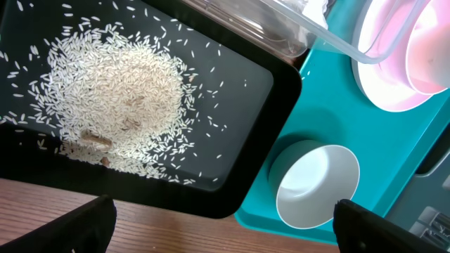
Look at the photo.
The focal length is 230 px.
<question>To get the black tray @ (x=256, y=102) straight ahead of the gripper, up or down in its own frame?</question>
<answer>down</answer>
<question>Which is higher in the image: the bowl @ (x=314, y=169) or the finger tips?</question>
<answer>The bowl @ (x=314, y=169)</answer>
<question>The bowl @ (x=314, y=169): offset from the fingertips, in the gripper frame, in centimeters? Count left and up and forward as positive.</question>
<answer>-12.8, -12.8, 19.8</answer>
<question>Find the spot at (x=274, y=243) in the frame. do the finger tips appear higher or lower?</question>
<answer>Higher</answer>
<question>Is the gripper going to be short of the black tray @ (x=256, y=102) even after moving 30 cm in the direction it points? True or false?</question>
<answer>False</answer>
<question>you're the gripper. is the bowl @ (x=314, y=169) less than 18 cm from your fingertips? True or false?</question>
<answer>False</answer>
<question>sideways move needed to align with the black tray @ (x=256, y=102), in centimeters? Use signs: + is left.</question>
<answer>-3.7</answer>
